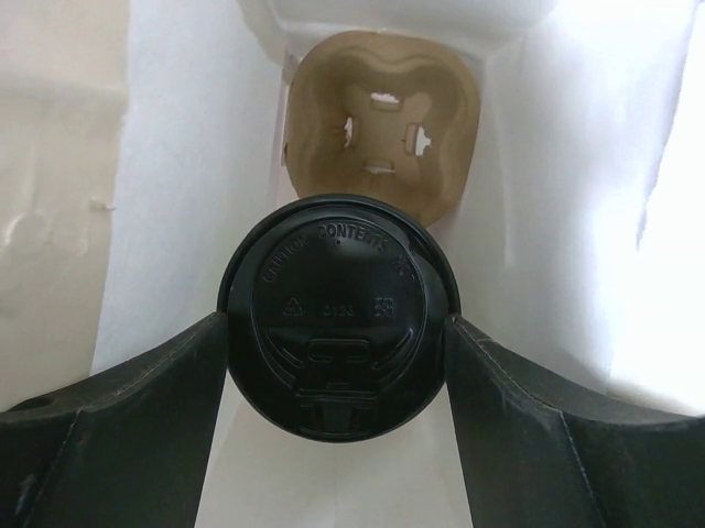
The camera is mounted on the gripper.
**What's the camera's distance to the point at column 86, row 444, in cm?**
6.8 cm, roughly.

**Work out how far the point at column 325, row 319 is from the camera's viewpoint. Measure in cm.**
Roughly 14.6 cm from the viewpoint.

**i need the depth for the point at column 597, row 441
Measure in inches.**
That's 2.1 in.

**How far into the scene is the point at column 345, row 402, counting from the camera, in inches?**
It's about 5.6 in away.

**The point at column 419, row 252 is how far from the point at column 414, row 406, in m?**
The distance is about 0.052 m.

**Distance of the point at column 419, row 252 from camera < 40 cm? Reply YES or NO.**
YES

